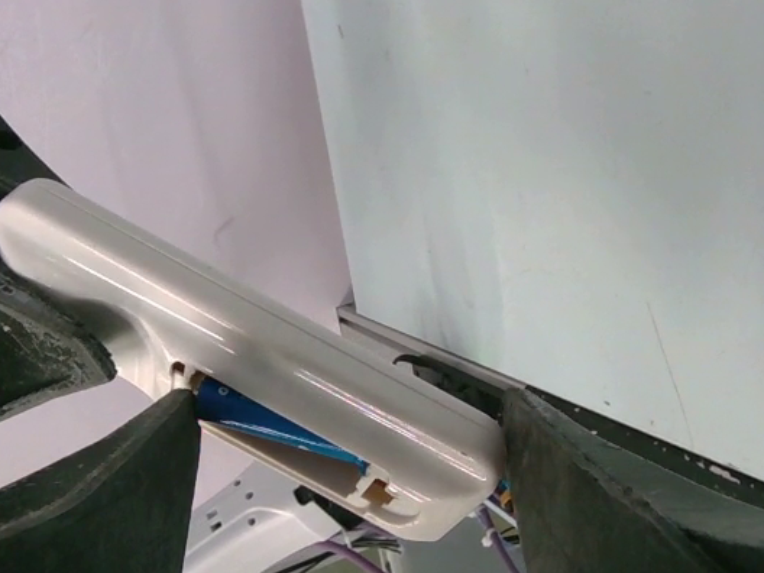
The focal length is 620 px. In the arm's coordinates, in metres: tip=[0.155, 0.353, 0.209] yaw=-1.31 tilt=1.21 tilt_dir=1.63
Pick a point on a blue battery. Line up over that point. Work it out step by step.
Blue battery: pixel (230, 410)
Where the gripper would land: (354, 403)
Gap right in the image ≈ -0.004 m
Gap up in the image ≈ 0.004 m
Image right, in the arm's axes = (cos(yaw), sin(yaw)) = (cos(-1.31), sin(-1.31)) = (0.258, -0.966)
Image up, in the arm's axes = (-sin(yaw), cos(yaw)) = (0.966, 0.258)
Move = gap right × image right + gap up × image up = -0.004 × (0.258, -0.966) + 0.004 × (0.966, 0.258) = (0.003, 0.005) m
Goal = tip + move = (0.155, 0.353) + (0.003, 0.005) = (0.158, 0.358) m
Distance to move = √(0.003² + 0.005²) = 0.006 m
Lined up already (within 0.02 m)? 0.006 < 0.02, so yes
